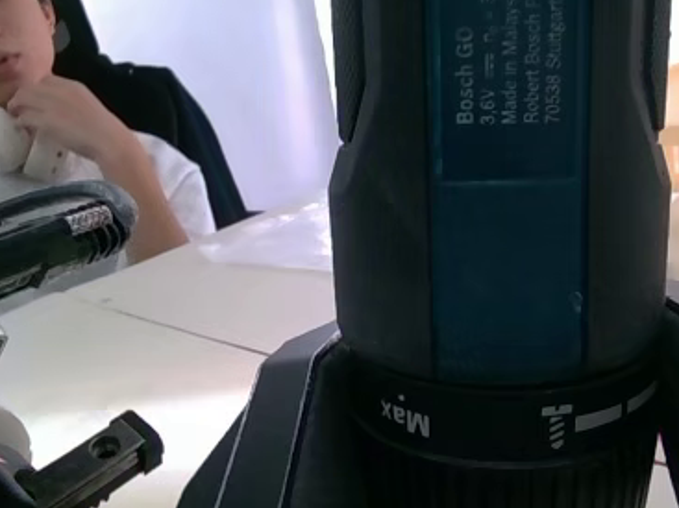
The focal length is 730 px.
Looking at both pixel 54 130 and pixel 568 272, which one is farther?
pixel 54 130

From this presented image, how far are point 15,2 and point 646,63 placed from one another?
3.329 ft

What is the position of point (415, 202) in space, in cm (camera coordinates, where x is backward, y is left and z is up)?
(-6.9, -0.7, 0.5)

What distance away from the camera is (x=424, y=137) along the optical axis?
0.221 feet

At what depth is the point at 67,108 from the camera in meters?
0.966

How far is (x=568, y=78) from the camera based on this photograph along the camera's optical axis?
64mm

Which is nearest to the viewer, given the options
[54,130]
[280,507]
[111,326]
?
[280,507]

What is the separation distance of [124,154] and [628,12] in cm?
94.9

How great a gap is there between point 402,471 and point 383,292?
0.021 metres

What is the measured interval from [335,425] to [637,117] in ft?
0.146

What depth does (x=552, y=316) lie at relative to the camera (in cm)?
6.8

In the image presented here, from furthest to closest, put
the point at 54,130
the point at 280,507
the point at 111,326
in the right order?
the point at 54,130 > the point at 111,326 > the point at 280,507

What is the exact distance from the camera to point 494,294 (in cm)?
6.9

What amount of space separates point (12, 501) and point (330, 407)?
3.18 inches

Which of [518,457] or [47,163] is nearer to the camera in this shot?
[518,457]

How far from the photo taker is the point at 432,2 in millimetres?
65

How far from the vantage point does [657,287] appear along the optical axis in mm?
72

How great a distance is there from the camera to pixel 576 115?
2.53 inches

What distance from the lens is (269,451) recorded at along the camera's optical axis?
6.8 cm

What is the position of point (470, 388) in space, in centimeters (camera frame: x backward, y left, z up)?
(-7.1, -1.3, -1.4)

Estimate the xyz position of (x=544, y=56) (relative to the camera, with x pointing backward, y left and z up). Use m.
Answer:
(-0.064, -0.018, 0.018)
